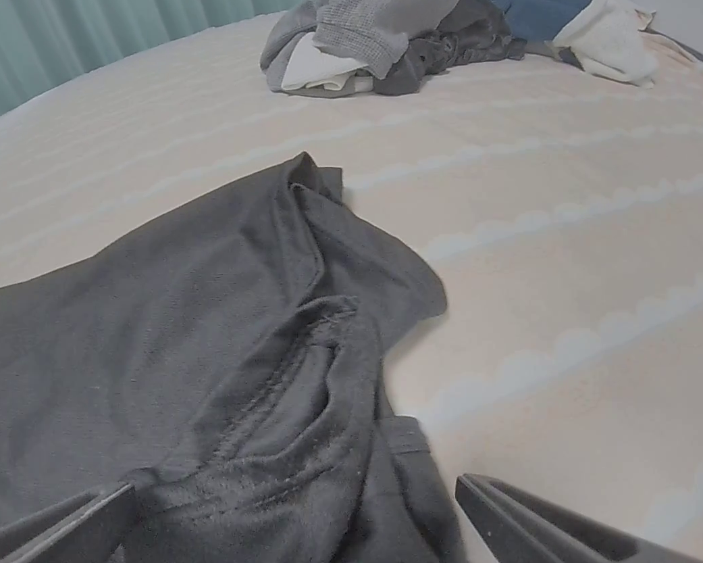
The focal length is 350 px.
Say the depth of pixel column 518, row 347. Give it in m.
It's 0.143 meters away.

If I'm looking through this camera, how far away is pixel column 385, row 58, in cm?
It's 29.9 centimeters away.

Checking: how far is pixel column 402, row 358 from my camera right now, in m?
0.143 meters from the camera.

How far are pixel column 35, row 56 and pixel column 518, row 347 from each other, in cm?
Estimated: 192.2 centimeters.

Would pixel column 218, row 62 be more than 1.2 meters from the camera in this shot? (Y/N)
N

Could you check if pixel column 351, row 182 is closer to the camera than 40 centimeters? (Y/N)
Y

